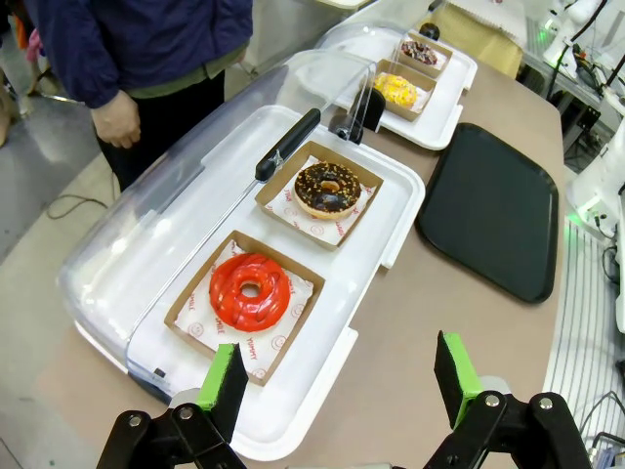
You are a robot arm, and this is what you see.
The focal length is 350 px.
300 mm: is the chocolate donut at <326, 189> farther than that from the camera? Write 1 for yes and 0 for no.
1

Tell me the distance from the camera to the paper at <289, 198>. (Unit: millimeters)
approximately 494 mm

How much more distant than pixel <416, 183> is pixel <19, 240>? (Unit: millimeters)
approximately 834 mm

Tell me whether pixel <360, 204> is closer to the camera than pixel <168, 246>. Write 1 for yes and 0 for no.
0

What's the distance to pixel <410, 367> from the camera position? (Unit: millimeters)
approximately 403 mm

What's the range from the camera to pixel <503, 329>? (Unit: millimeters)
approximately 446 mm

